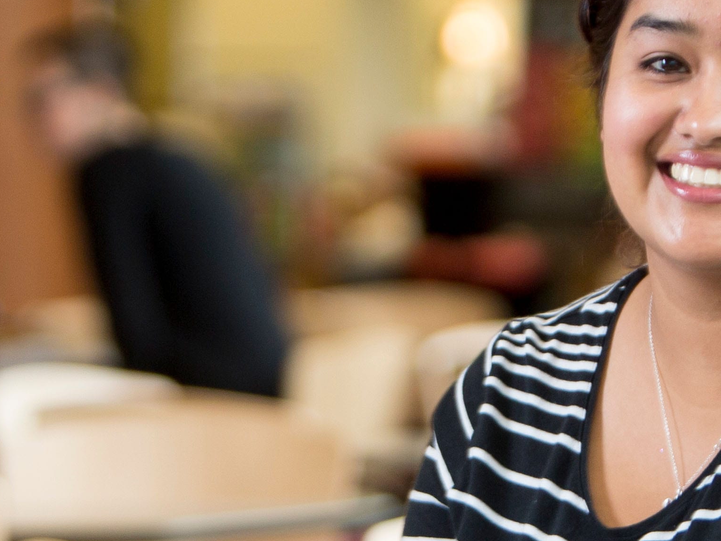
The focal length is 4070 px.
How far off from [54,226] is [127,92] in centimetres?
349

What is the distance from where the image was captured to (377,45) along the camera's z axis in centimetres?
2608

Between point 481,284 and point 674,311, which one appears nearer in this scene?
point 674,311

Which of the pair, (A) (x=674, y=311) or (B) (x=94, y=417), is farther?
(B) (x=94, y=417)

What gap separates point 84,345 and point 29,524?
496cm

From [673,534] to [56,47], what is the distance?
6.82 metres

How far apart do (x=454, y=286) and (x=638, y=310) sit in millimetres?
16445

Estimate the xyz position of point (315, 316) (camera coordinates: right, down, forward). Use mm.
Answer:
(-162, 164, 14499)

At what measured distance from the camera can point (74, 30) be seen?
9.48 m

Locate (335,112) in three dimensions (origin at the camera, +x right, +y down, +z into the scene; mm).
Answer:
(-161, -1018, 26190)

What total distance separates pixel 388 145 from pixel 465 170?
3.83 metres

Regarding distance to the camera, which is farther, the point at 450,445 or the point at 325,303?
the point at 325,303

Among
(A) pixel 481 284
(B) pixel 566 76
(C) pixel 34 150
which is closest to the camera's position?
(B) pixel 566 76

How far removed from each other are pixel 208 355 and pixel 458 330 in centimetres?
54

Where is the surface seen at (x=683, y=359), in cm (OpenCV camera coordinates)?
(22, 6, 279)

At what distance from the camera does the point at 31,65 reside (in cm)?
1207

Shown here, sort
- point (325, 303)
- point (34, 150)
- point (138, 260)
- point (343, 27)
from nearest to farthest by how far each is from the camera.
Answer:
1. point (138, 260)
2. point (34, 150)
3. point (325, 303)
4. point (343, 27)

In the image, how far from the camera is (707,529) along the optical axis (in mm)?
2572

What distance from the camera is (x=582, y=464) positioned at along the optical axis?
9.13 feet

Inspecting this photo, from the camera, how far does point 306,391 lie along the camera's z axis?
30.5 ft

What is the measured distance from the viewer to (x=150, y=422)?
6.55 meters

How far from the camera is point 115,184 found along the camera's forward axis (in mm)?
8668

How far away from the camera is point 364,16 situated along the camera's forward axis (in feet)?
85.1
